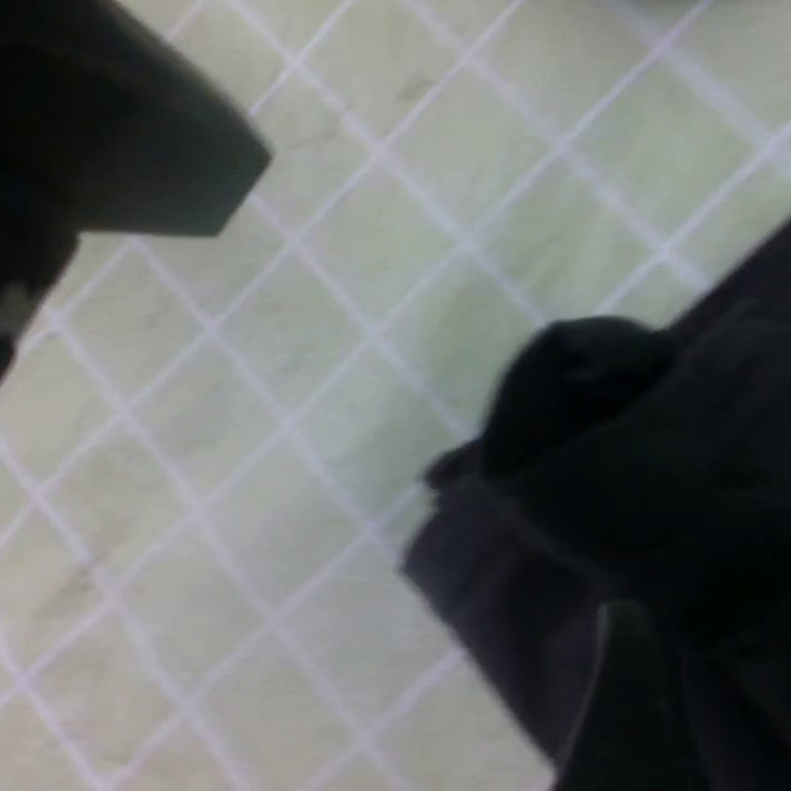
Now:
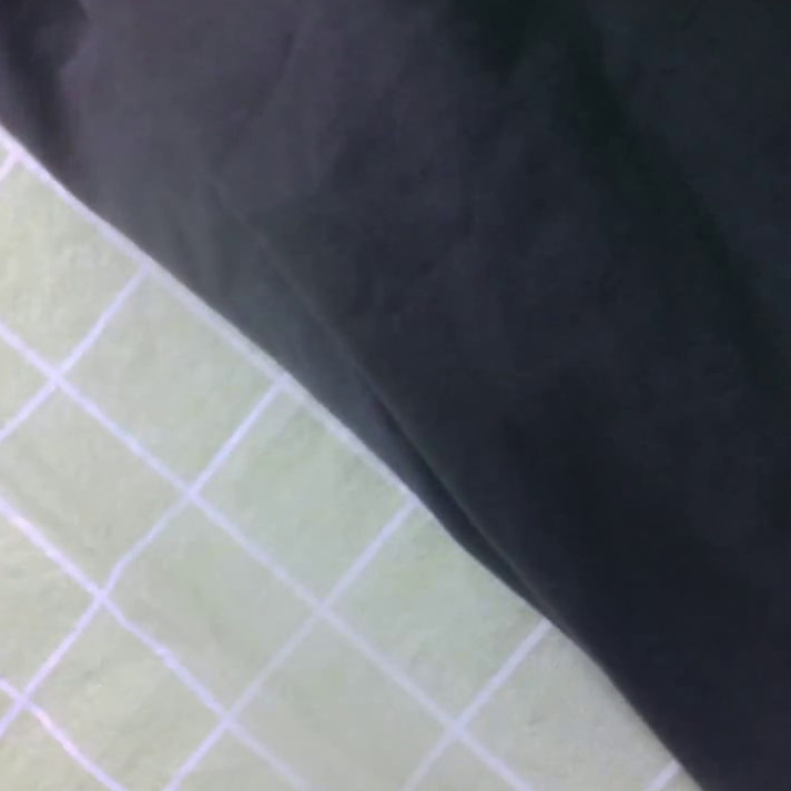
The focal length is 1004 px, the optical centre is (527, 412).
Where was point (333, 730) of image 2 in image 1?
out of view
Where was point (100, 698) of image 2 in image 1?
out of view
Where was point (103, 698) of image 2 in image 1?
out of view
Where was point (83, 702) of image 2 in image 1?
out of view
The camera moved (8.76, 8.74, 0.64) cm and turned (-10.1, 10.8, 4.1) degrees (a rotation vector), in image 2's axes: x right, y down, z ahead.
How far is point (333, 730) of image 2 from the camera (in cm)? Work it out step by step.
Same point in image 1: out of view, so can't triangulate
Estimated depth ≈ 27.2 cm
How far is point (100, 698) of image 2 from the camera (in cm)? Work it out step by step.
Same point in image 1: out of view, so can't triangulate
Estimated depth ≈ 28.1 cm
